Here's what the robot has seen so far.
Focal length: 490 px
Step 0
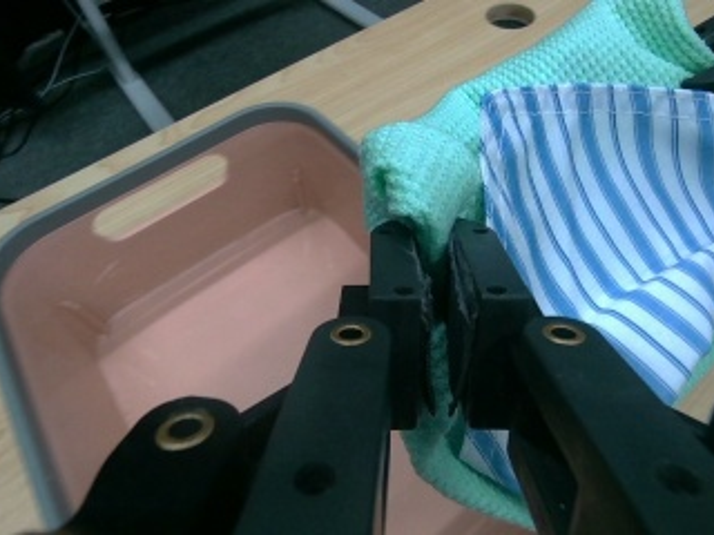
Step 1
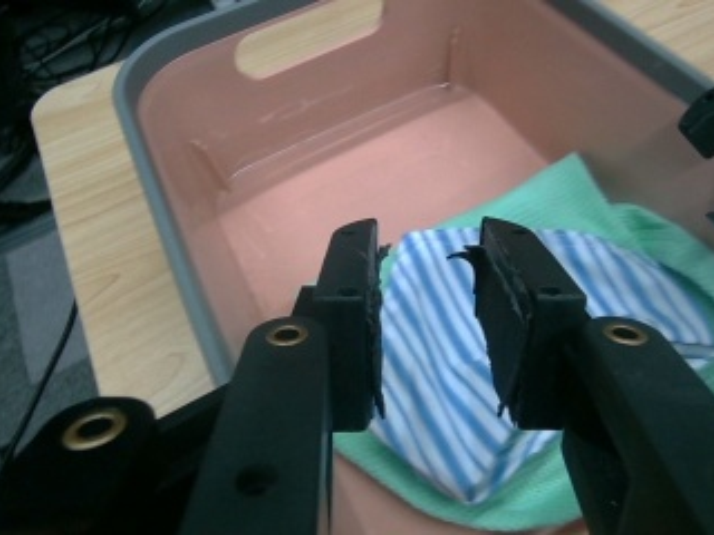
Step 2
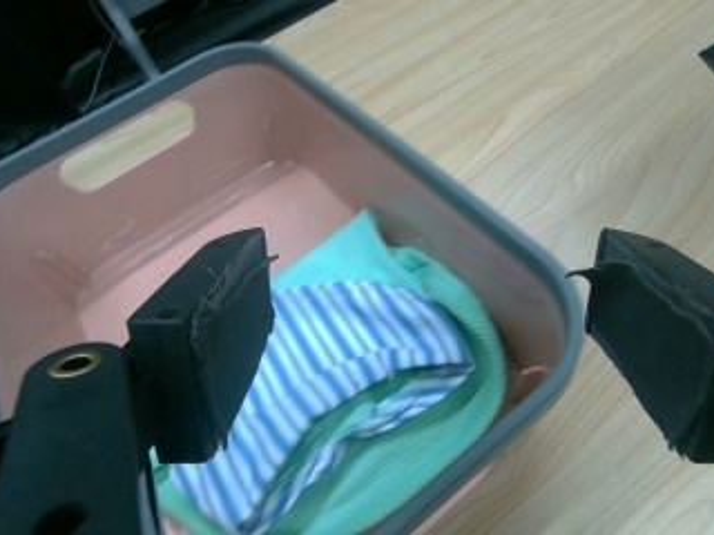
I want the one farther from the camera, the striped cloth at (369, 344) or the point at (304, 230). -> The point at (304, 230), by depth.
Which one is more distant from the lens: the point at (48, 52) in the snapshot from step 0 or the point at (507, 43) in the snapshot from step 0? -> The more distant is the point at (48, 52) in the snapshot from step 0.
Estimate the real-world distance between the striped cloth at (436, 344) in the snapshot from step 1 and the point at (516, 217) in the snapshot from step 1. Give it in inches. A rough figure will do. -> Somewhere around 3 in.
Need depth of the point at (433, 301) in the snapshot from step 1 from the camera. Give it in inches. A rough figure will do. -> Around 8 in.
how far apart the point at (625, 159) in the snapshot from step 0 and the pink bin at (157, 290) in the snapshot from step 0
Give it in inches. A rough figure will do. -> Close to 12 in.
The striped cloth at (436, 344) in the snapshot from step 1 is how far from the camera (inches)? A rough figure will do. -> It's about 8 in away.
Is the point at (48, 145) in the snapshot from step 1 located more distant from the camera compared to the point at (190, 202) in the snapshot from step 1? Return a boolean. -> True
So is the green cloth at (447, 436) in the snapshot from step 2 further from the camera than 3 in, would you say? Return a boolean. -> True
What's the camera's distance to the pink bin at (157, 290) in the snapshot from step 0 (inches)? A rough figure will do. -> 13 in from the camera.
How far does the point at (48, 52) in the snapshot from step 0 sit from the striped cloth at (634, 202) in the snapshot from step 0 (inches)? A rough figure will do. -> Estimated: 81 in.
